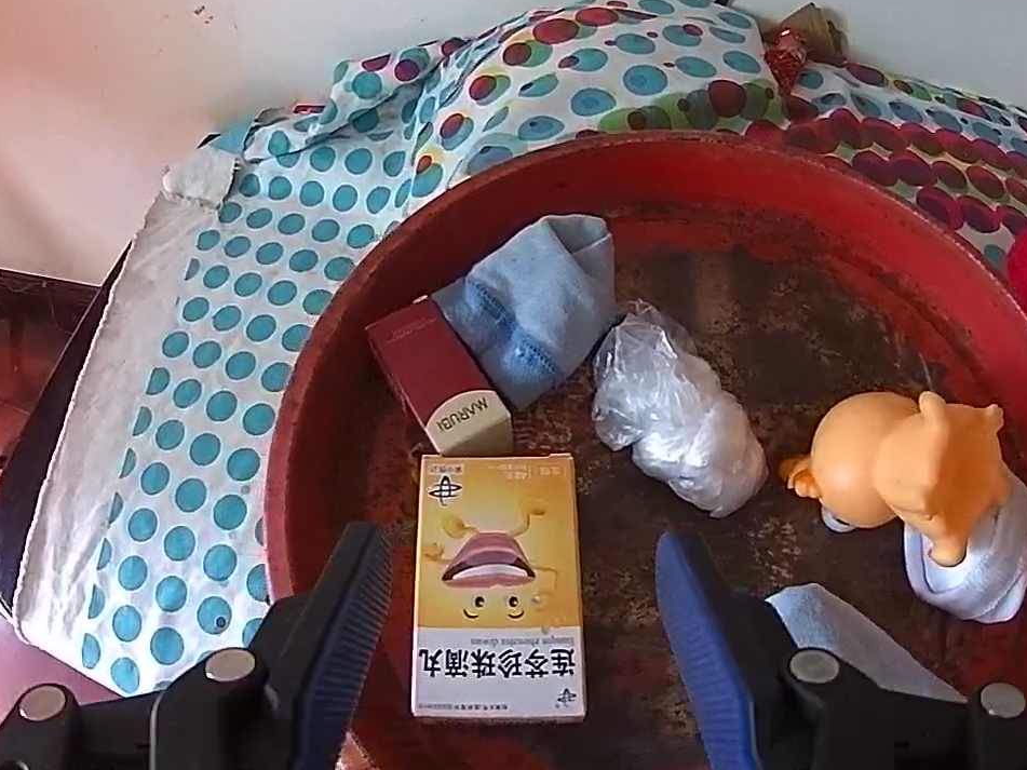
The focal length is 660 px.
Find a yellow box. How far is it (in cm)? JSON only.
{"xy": [498, 644], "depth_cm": 18.1}
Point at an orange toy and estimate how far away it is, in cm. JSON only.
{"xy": [923, 459], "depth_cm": 16.8}
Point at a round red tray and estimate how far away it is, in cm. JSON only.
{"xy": [810, 283], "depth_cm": 28.9}
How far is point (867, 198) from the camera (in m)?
0.277
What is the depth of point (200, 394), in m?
0.437
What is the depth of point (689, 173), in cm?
30.2
